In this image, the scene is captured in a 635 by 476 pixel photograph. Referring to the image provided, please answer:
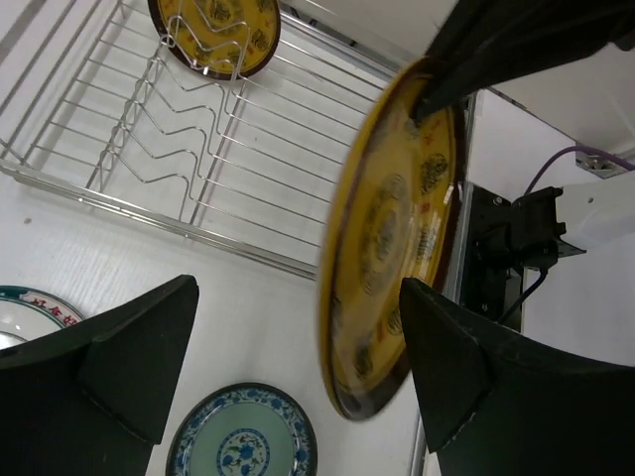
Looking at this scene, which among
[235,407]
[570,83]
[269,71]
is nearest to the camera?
[235,407]

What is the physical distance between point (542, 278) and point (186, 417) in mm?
452

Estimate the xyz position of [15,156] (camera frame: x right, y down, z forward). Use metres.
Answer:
(-0.305, -0.089, 0.399)

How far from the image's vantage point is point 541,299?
59.4 cm

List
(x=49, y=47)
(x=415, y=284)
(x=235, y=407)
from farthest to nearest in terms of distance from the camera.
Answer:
(x=49, y=47) > (x=235, y=407) > (x=415, y=284)

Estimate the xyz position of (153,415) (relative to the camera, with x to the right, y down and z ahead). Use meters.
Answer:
(-0.045, 0.049, 0.110)

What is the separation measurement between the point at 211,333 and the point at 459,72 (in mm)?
357

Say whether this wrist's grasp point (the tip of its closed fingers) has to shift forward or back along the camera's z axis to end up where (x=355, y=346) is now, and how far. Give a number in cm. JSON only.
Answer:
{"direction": "forward", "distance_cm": 2.3}

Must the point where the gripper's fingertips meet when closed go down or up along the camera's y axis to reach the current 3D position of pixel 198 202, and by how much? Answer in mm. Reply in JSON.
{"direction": "up", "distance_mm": 62}

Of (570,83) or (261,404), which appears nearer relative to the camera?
(261,404)

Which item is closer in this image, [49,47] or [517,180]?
[49,47]

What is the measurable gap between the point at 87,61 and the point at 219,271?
292 mm

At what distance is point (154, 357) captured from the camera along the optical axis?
110 mm

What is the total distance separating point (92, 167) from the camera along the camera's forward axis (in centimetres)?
42.4

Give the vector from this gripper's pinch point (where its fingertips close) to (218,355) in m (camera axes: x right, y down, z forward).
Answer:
(-0.092, 0.105, 0.266)

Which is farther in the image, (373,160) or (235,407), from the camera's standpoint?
(235,407)

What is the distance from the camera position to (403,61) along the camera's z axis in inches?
24.26

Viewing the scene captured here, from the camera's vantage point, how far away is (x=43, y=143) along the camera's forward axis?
412 mm

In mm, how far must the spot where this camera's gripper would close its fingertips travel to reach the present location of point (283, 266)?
319

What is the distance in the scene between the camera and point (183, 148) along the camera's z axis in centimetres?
46.5

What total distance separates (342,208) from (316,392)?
368mm

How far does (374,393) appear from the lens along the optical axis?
17.7cm

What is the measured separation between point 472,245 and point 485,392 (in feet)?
1.746

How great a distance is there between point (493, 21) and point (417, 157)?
0.066 meters

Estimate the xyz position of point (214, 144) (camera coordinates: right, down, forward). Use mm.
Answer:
(-118, -120, 480)

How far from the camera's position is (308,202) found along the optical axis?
503 mm

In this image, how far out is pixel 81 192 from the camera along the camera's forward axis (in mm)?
402
